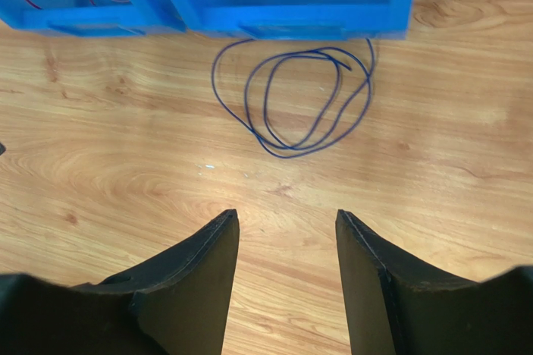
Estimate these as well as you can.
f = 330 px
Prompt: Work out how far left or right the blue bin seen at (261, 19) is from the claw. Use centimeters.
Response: left: 1.7cm

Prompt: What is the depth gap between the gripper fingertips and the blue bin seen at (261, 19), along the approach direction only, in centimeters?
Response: 14.2cm

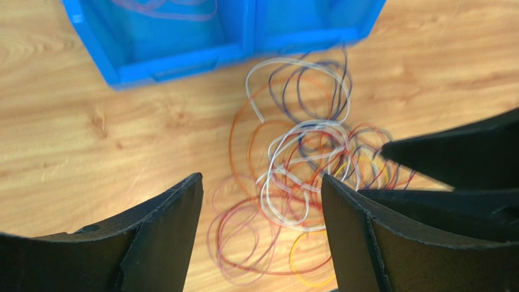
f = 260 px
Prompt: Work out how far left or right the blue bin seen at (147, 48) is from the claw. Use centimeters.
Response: left: 13.9cm

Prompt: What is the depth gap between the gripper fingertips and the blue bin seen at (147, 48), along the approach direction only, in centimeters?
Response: 20.6cm

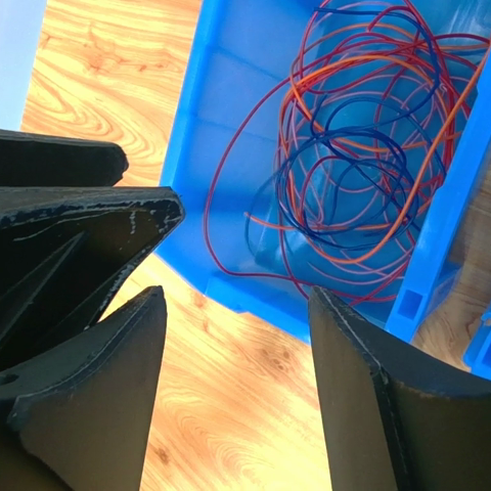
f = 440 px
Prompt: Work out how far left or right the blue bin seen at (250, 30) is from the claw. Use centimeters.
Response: right: 0.7cm

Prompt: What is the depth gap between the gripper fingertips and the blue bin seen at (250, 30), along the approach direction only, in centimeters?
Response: 16.4cm

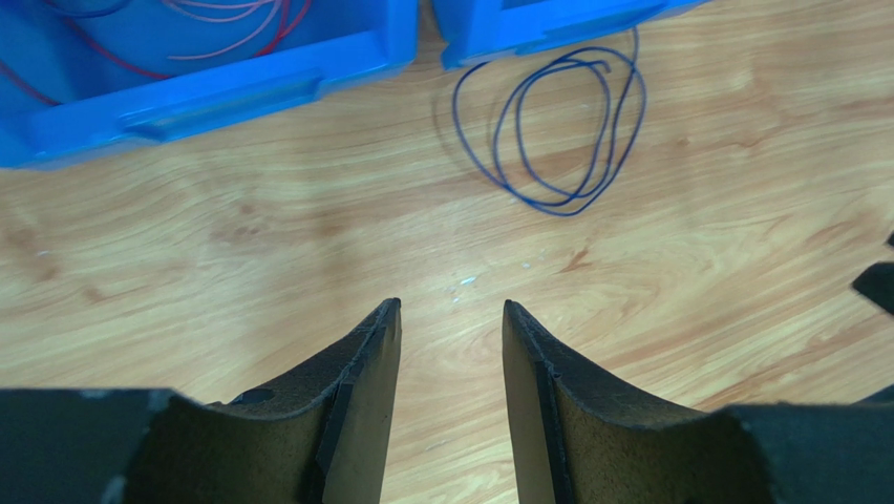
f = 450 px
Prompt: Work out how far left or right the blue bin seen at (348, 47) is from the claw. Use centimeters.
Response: left: 4.2cm

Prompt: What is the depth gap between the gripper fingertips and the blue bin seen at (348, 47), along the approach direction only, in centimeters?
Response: 9.6cm

